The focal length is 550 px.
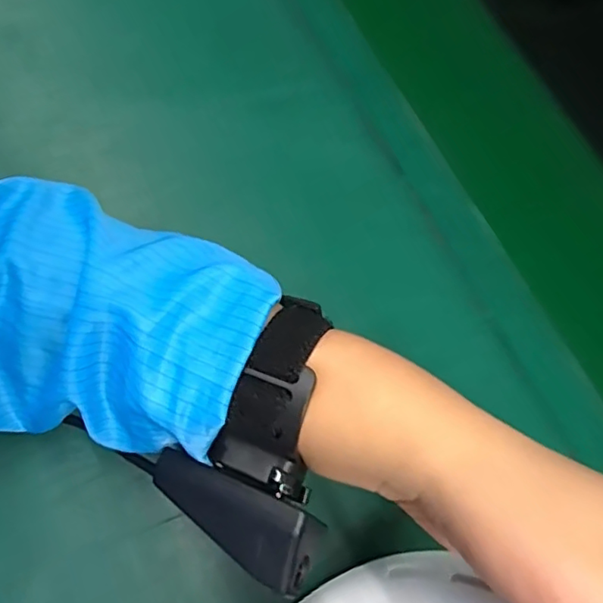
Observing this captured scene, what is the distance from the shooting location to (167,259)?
23.4 centimetres

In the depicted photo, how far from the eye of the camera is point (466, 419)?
0.208 metres

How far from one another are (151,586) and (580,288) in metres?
0.673

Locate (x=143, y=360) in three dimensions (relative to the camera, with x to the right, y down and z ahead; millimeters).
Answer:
(-63, 23, 217)

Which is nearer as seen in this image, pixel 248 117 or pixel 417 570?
pixel 417 570

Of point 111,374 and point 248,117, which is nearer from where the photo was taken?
point 111,374

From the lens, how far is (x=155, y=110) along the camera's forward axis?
379 mm

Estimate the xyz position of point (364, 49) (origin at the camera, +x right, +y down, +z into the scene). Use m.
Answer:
(0.052, -0.208, 0.439)

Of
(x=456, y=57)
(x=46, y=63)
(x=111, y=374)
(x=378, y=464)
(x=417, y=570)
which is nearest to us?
(x=378, y=464)

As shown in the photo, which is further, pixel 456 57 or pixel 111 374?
pixel 456 57

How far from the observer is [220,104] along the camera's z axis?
0.395 meters

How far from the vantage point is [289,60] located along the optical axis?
0.432 metres

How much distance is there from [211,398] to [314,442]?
41 millimetres

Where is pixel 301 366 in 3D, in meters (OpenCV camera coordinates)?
(-0.001, 0.023, 0.217)

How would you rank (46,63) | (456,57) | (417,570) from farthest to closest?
(456,57)
(46,63)
(417,570)

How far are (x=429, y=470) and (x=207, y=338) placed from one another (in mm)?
91

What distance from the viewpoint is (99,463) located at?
315 mm

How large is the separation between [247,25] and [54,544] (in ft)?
1.300

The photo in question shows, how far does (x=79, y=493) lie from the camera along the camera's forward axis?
311mm

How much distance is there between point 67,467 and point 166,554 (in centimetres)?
7.1

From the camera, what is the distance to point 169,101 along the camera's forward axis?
0.381m

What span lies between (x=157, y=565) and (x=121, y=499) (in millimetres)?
39

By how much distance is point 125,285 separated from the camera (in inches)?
8.66
